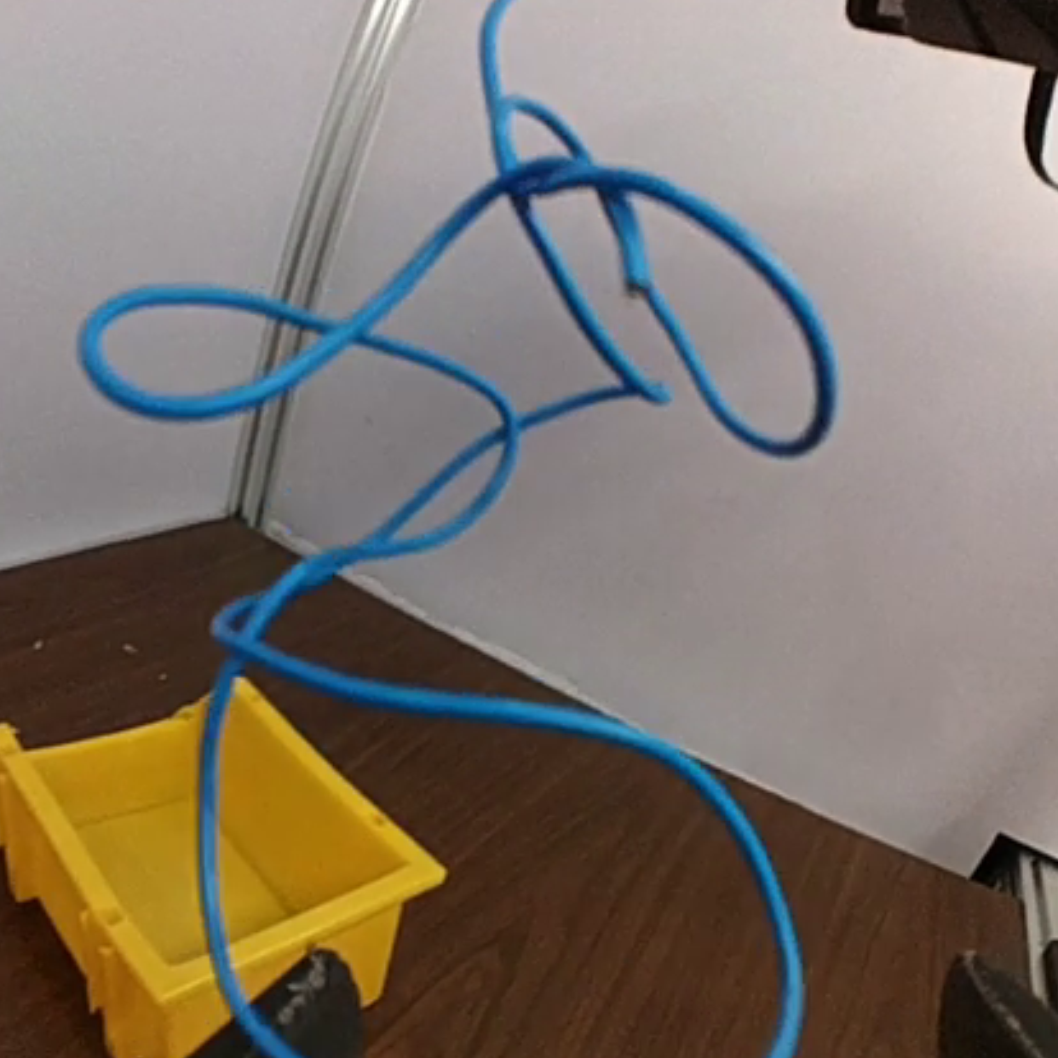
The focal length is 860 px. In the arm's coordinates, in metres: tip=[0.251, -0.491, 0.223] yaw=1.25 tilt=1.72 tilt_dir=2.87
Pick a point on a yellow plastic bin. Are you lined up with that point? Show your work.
Yellow plastic bin: pixel (93, 816)
Where the gripper would land if lowered vertically: below the image
Error right in the image ≈ -0.200 m
Error up in the image ≈ 0.202 m
Image right, in the arm's axes = (cos(yaw), sin(yaw)) = (cos(1.25), sin(1.25)) = (0.315, 0.949)
Image up, in the arm's axes = (-sin(yaw), cos(yaw)) = (-0.949, 0.315)
Move = error right × image right + error up × image up = -0.200 × (0.315, 0.949) + 0.202 × (-0.949, 0.315) = (-0.255, -0.126) m
Target = tip + move = (0.251, -0.491) + (-0.255, -0.126) = (-0.004, -0.617) m
Length of the move = √((-0.255)² + (-0.126)²) = 0.284 m
Lined up (within 0.02 m)? 0.284 ≥ 0.02, so no
